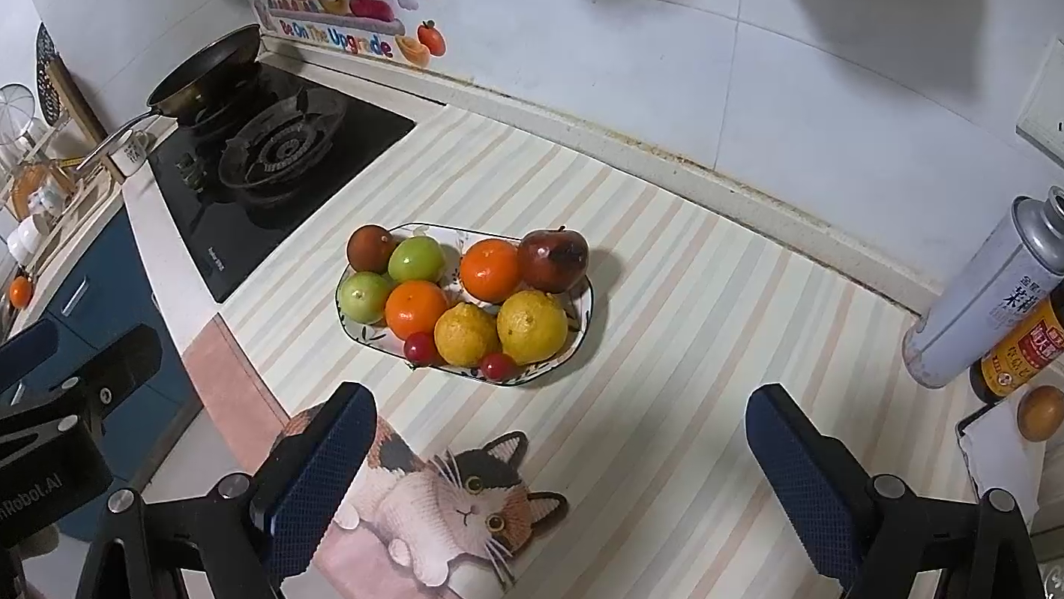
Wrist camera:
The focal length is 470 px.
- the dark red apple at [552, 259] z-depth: 16 in
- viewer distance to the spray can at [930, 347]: 13 in
